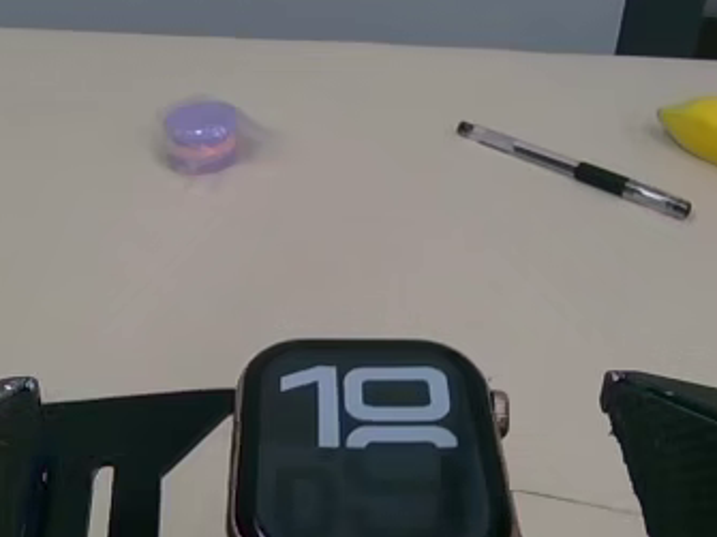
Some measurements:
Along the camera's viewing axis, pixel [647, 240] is 448 mm out.
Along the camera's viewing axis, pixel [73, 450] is 129 mm out.
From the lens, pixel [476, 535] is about 103 mm away.
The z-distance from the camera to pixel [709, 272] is 427 mm.
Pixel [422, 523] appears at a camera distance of 105 mm.
